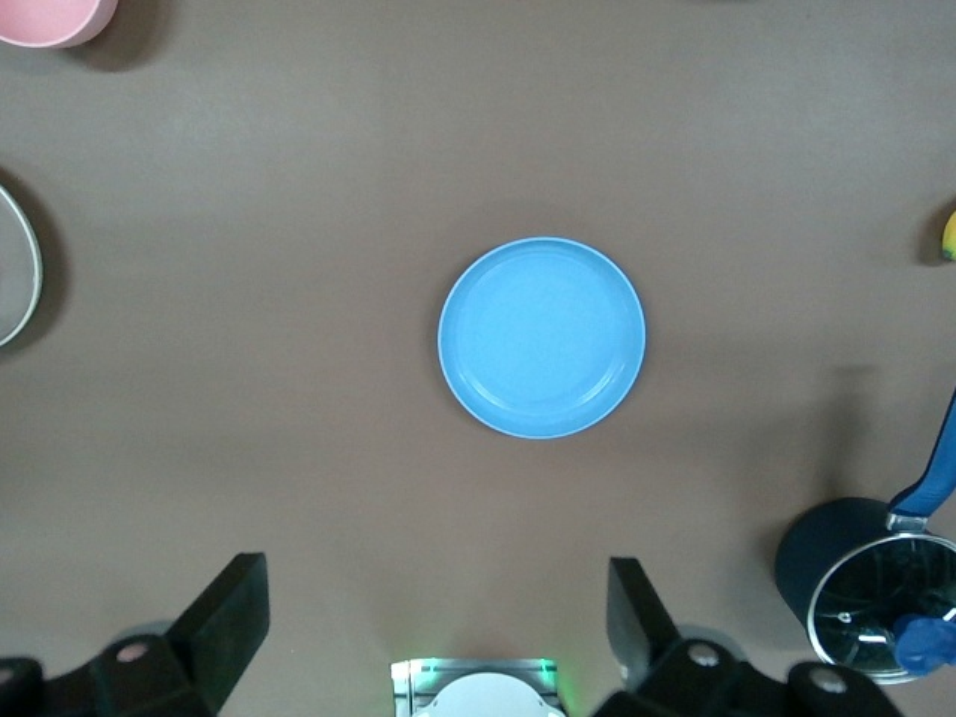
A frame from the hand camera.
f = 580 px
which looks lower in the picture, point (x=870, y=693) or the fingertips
Point (x=870, y=693)
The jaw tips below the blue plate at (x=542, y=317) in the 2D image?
Yes
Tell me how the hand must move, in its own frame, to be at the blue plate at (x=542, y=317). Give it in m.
Right: 0.075 m, up: 0.055 m and forward: 0.414 m
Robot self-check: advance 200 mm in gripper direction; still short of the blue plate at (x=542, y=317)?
Yes
